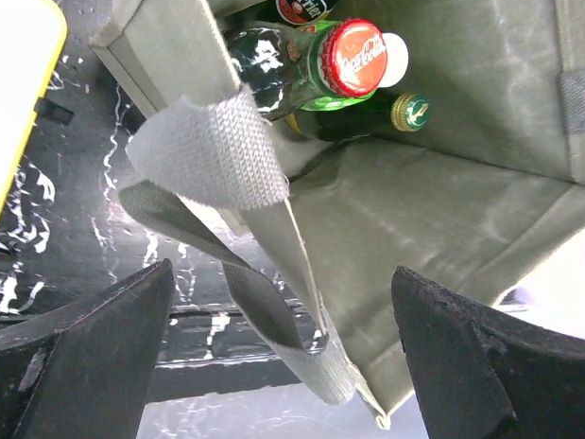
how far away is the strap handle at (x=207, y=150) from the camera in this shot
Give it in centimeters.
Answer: 11.5 cm
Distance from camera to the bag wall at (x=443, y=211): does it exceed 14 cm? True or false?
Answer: true
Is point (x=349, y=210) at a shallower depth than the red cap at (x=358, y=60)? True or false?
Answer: false
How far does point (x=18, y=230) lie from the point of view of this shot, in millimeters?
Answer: 343 mm
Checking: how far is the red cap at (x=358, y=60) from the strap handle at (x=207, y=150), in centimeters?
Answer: 6.6 cm
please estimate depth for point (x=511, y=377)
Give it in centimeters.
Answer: 7.0 cm
